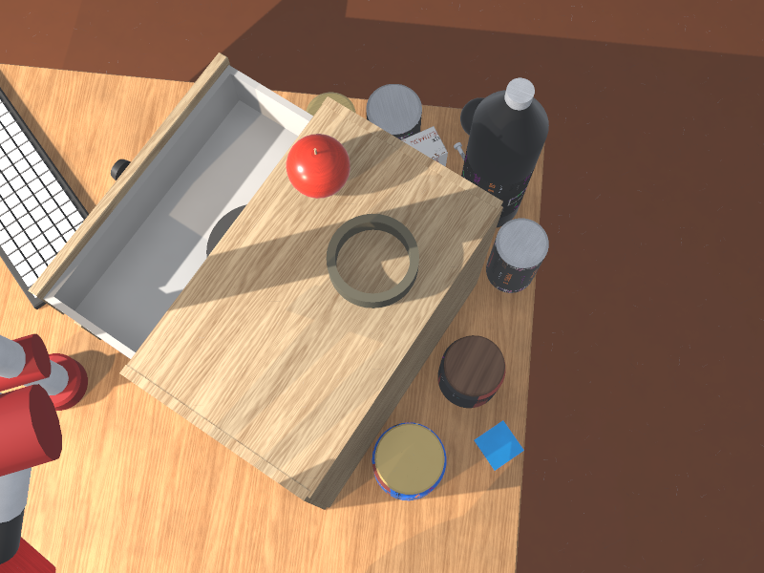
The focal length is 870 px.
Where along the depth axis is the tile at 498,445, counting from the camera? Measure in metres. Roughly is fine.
1.1 m.

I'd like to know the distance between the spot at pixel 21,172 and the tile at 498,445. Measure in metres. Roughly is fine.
0.8 m.

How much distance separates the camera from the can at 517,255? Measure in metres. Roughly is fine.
1.1 m.

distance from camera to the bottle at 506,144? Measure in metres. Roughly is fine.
1.0 m.

